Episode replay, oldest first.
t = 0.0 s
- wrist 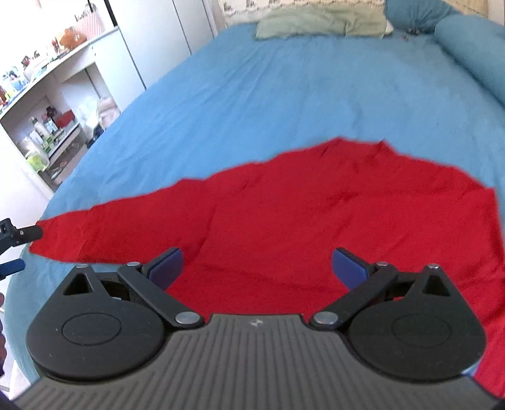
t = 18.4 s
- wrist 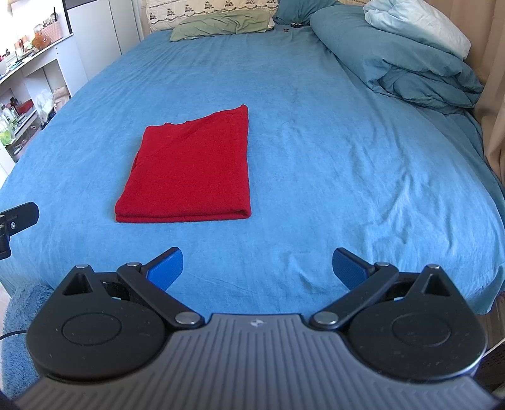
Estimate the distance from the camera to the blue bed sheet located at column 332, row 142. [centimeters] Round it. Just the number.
51
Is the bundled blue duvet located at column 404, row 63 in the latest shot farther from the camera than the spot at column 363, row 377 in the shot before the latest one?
yes
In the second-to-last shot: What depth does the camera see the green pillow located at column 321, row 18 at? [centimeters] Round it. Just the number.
81
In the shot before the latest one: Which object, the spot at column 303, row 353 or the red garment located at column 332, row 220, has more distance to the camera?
red garment located at column 332, row 220
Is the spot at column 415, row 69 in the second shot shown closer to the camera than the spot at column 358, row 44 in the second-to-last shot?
yes
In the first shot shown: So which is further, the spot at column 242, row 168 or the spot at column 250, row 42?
spot at column 250, row 42
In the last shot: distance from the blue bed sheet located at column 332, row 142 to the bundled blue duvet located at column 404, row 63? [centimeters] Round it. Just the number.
46
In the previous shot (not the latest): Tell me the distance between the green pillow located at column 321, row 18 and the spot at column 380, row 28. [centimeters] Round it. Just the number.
33
